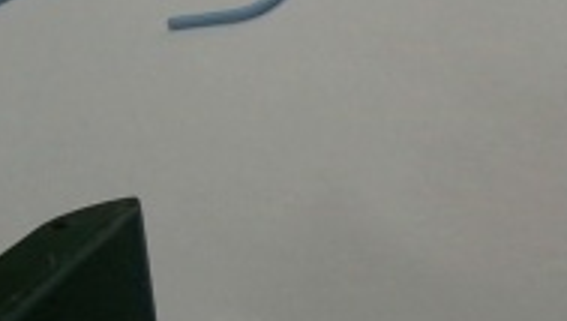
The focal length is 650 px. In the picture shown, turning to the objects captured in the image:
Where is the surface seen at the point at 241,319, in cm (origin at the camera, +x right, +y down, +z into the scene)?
(-1.2, 4.8, 19.8)

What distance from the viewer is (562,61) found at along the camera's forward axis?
21.8 centimetres

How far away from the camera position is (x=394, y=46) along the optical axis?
24.5cm

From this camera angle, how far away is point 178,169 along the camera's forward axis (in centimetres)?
24.0

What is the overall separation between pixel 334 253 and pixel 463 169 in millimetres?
50

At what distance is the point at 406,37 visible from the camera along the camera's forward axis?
0.807 ft

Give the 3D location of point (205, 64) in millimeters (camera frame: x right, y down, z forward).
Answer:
(-29, -37, 267)

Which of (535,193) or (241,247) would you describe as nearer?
(535,193)

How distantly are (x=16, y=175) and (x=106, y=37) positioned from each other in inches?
2.76

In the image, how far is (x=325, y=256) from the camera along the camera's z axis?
0.20 metres

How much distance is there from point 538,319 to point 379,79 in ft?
0.35

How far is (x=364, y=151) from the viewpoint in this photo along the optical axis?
8.69 inches

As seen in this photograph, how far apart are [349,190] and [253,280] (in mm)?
42

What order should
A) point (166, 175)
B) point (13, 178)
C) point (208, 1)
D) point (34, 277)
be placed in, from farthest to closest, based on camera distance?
point (208, 1)
point (13, 178)
point (166, 175)
point (34, 277)

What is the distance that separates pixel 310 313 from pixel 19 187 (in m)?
0.12

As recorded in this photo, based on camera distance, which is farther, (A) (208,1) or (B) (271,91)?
(A) (208,1)

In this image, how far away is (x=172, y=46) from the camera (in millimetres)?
279

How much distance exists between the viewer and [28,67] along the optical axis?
29.5 centimetres

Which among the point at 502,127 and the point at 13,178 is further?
the point at 13,178

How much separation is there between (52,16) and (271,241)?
0.540 feet

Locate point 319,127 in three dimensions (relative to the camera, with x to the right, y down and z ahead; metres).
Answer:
(0.013, -0.011, 0.232)

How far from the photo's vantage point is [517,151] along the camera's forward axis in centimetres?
20.3

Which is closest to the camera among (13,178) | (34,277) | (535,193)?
(34,277)
